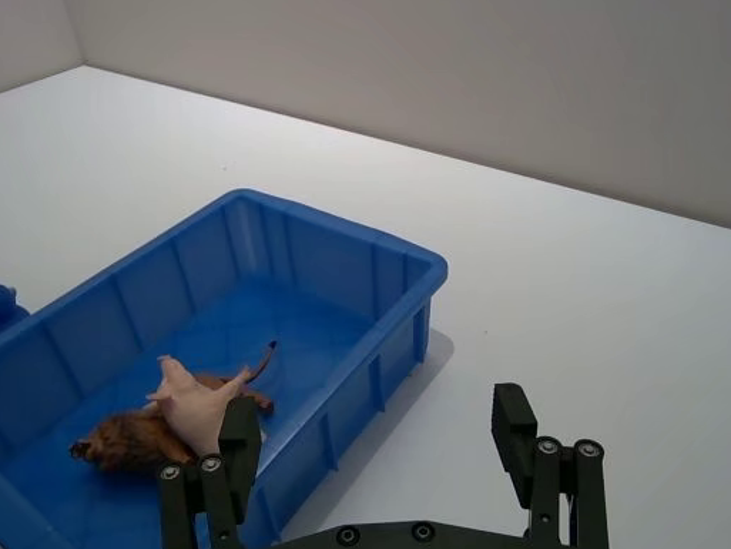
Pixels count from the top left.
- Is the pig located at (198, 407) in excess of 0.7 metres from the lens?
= No.
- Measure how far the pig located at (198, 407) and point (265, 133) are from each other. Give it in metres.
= 0.431
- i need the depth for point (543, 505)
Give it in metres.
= 0.136
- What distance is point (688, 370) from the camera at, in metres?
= 0.353
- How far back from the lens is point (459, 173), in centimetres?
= 55.8
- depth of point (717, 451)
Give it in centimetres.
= 30.9
